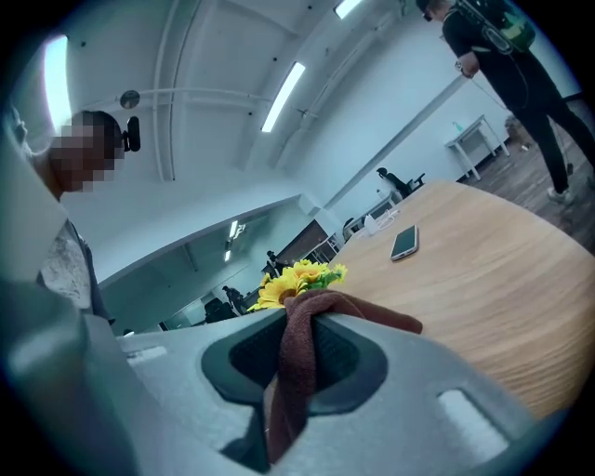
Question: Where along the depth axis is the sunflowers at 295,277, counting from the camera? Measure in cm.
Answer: Roughly 22.6 cm.

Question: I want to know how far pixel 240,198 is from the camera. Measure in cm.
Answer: Roughly 255.9 cm.

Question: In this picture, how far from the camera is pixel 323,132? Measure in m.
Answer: Roughly 2.694 m.

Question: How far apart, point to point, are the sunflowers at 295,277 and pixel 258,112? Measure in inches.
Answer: Roughly 120.4 in.

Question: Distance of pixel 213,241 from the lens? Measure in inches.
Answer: Roughly 178.9 in.

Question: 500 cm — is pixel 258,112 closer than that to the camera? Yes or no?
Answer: Yes.

